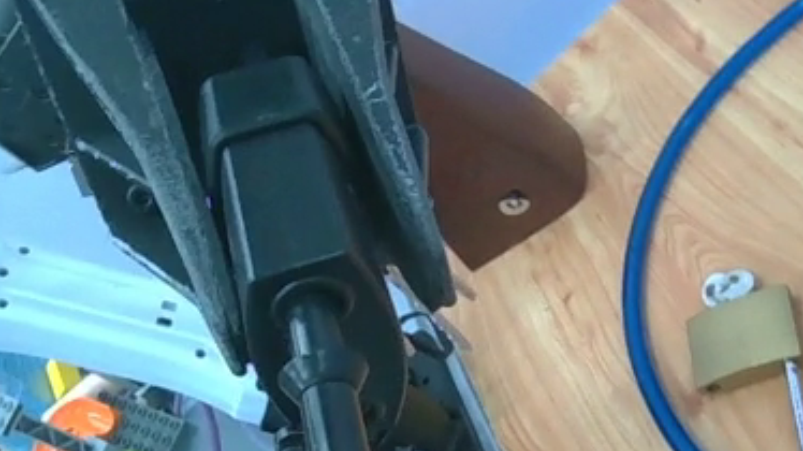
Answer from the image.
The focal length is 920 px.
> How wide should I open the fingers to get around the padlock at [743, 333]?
about 2.1 in
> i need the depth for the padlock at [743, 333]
about 18.9 in
